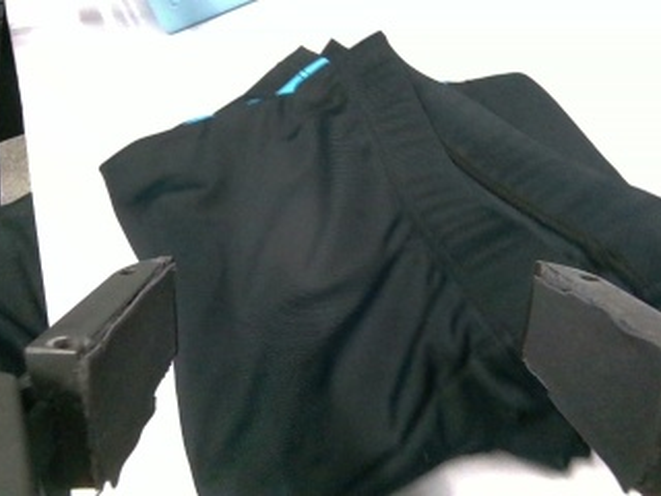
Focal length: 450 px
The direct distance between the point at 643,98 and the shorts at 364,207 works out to 160 millimetres.
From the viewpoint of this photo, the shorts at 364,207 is 182 millimetres away.
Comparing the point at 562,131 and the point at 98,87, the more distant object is the point at 98,87.
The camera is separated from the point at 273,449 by 129 millimetres.
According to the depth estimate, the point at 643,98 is 229 millimetres from the camera.
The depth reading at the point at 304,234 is 183 millimetres.
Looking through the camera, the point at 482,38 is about 274 millimetres away.
